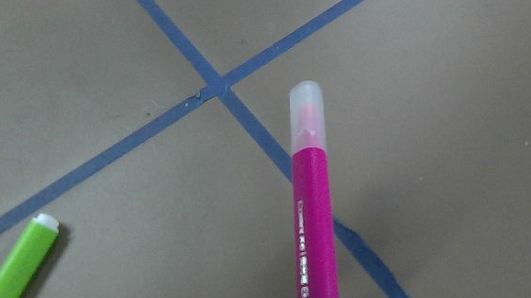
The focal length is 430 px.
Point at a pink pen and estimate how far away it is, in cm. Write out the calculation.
Location: (318, 295)
Edges: (296, 240), (333, 238)
Span in the image = √((333 − 296)² + (240 − 238)²) = 37 px
Actual span ≈ 1.4 cm
Depth = focal length × actual span / span in the image = 430 × 1.4 / 37 = 16.3 cm
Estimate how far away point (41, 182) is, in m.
0.256
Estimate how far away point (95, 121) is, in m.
0.272
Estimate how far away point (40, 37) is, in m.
0.307
